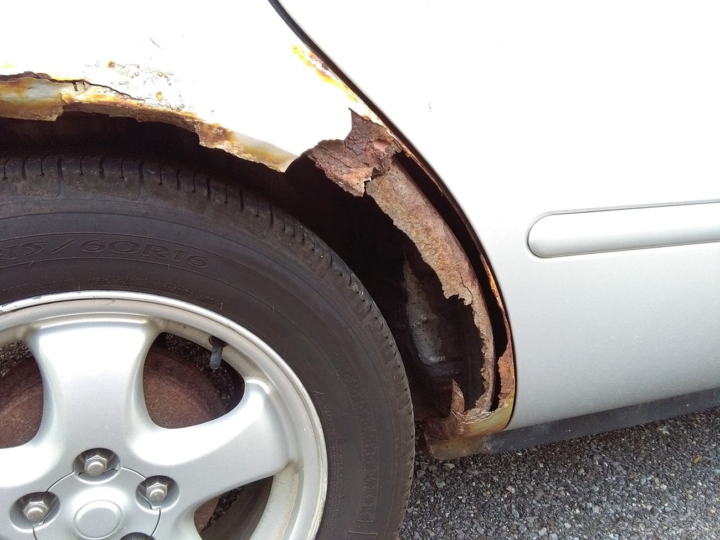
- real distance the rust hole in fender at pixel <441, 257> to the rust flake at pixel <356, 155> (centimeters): 14.0
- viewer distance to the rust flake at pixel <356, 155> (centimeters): 69.2
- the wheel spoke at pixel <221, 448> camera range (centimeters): 75.9
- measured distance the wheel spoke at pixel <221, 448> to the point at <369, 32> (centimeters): 42.0
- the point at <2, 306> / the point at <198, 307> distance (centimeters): 16.7
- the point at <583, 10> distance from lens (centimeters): 71.0
